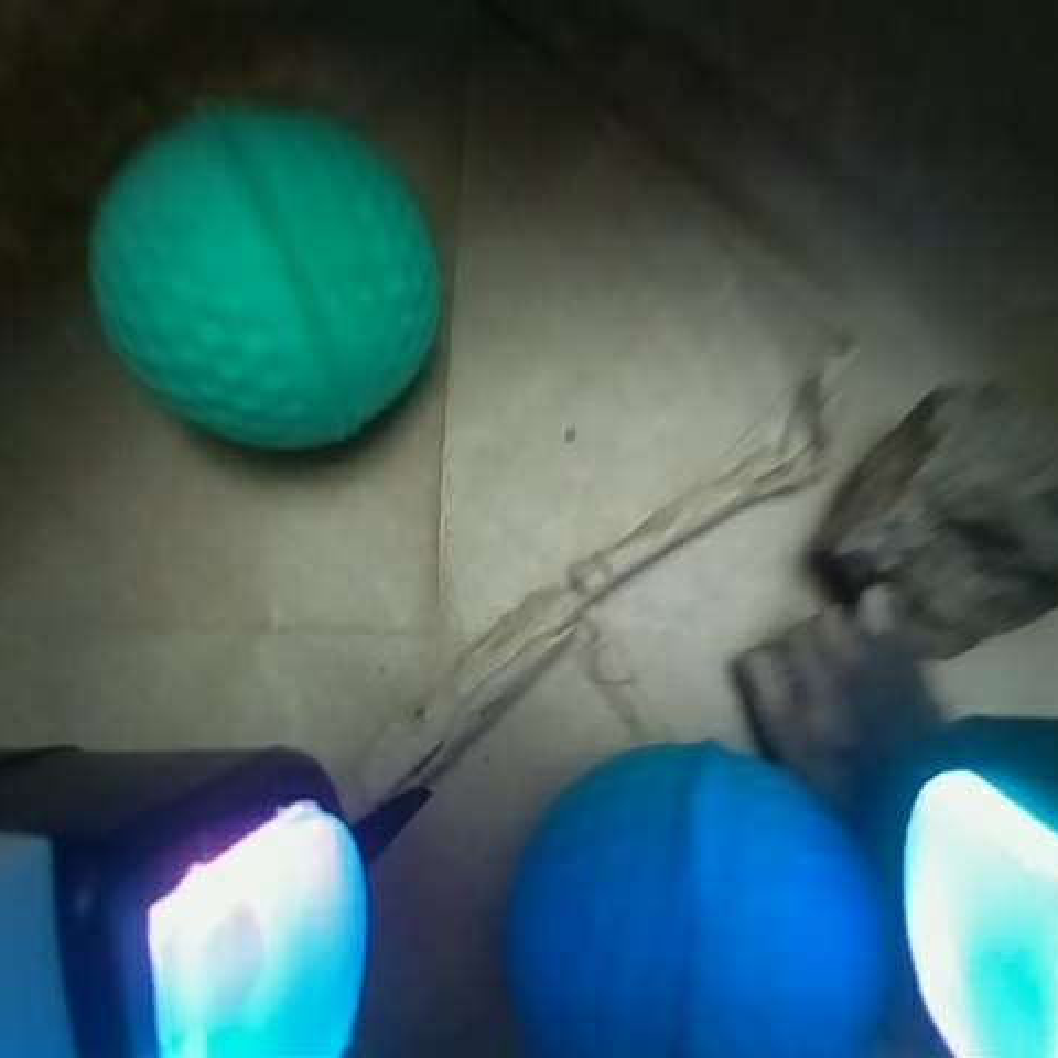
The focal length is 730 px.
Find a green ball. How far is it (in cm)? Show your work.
Pixel: (265, 278)
Edge pixels: (138, 153), (397, 395)
Span in pixels = √((397 - 138)² + (395 - 153)²) = 354 px
Actual span ≈ 3.8 cm
Distance = focal length × actual span / span in pixels = 730 × 3.8 / 354 = 7.8 cm
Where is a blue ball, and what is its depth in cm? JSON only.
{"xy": [695, 911], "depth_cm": 6.4}
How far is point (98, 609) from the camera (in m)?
0.099
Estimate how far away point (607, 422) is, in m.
0.107
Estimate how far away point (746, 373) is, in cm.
10.8
